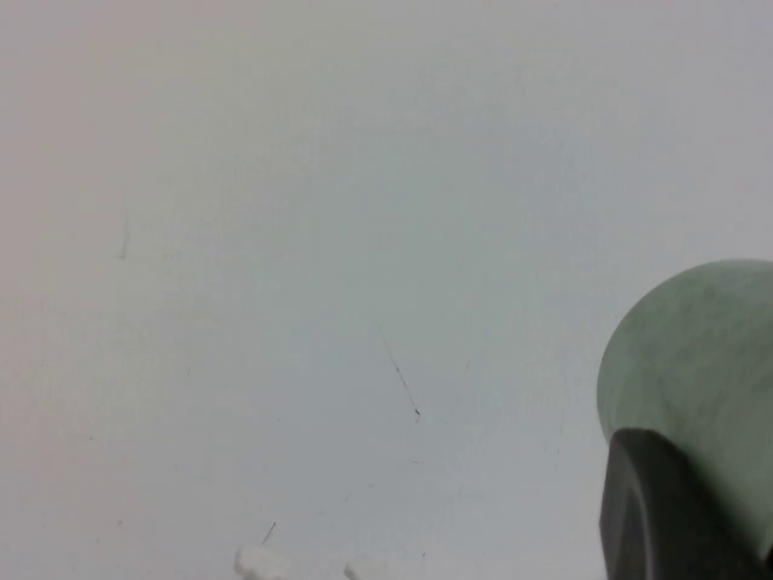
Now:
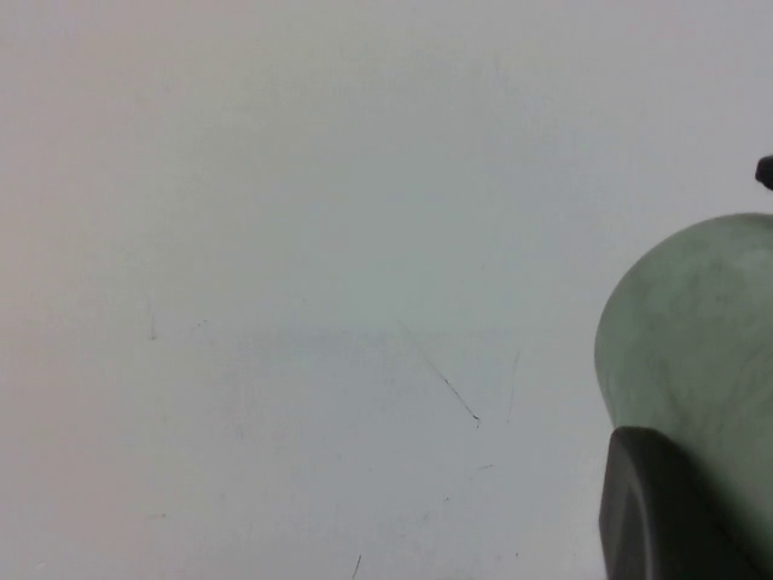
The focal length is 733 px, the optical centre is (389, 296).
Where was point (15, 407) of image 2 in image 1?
out of view
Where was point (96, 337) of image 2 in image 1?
[64, 242]
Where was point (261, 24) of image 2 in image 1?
out of view
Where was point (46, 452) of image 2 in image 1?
out of view
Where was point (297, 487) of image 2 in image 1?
[229, 441]
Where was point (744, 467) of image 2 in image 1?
on the gripper
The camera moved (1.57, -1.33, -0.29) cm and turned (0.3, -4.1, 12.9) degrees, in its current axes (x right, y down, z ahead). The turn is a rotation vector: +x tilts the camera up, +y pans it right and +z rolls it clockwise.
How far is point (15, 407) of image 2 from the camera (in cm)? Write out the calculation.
In image 1: out of view, so can't triangulate
Depth: about 39.9 cm
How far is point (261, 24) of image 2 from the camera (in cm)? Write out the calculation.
In image 1: out of view, so can't triangulate
Depth: about 41.5 cm
